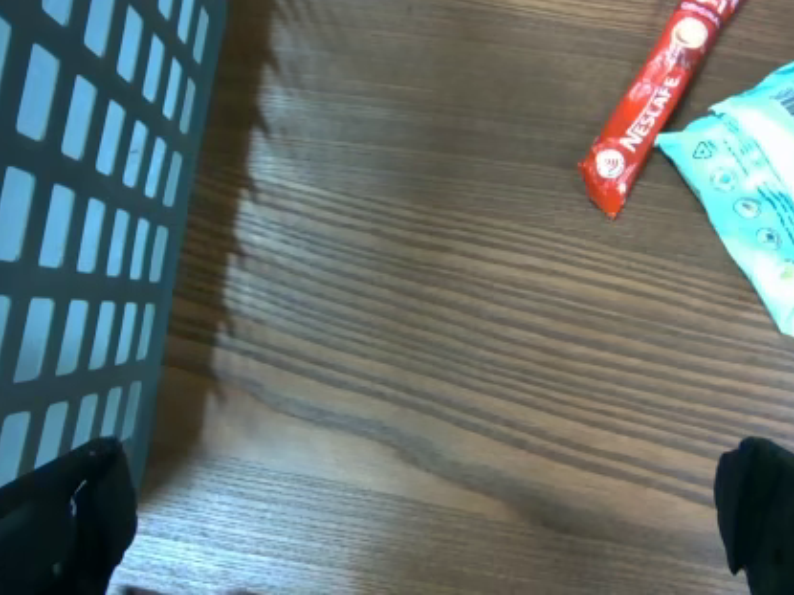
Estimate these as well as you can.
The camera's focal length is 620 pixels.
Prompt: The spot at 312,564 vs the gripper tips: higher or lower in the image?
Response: lower

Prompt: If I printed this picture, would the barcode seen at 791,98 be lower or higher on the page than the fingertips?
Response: higher

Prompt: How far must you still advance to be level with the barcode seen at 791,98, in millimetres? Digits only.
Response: 233

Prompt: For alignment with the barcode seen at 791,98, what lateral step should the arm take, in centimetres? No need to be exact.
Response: right: 17

